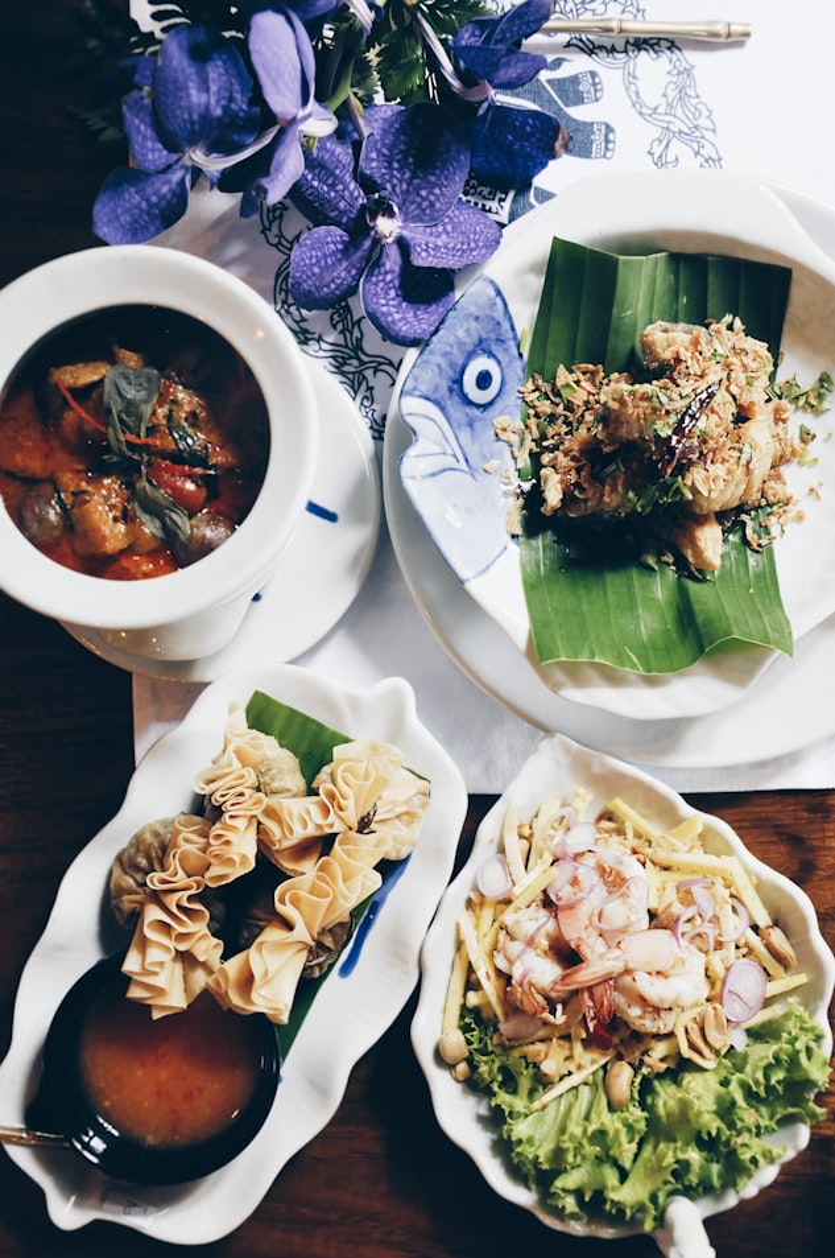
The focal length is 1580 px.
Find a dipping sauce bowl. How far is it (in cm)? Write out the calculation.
Location: (153, 1083)
Edge pixels: (42, 1061), (272, 1101)
Apparent span = sqrt((272 - 42)^2 + (1101 - 1061)^2) = 233 px
Physical span ≈ 9.5 cm
Distance from the camera = focal length * physical span / apparent span = 1580 * 9.5 / 233 = 64.4 cm
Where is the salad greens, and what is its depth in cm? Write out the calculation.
Location: (656, 1121)
Edge pixels: (508, 1145), (825, 1084)
Apparent span = sqrt((825 - 508)^2 + (1145 - 1084)^2) = 323 px
Physical span ≈ 13.4 cm
Distance from the camera = focal length * physical span / apparent span = 1580 * 13.4 / 323 = 65.5 cm
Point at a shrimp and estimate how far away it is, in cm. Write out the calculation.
Location: (645, 978)
Edge pixels: (559, 977), (706, 980)
Apparent span = sqrt((706 - 559)^2 + (980 - 977)^2) = 147 px
Physical span ≈ 6.1 cm
Distance from the camera = focal length * physical span / apparent span = 1580 * 6.1 / 147 = 65.6 cm
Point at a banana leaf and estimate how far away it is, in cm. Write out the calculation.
Location: (611, 580)
Edge pixels: (643, 671), (647, 255)
Apparent span = sqrt((647 - 643)^2 + (671 - 255)^2) = 416 px
Physical span ≈ 17.2 cm
Distance from the camera = focal length * physical span / apparent span = 1580 * 17.2 / 416 = 65.3 cm
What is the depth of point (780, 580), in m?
0.67
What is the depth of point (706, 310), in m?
0.66
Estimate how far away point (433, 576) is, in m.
0.66
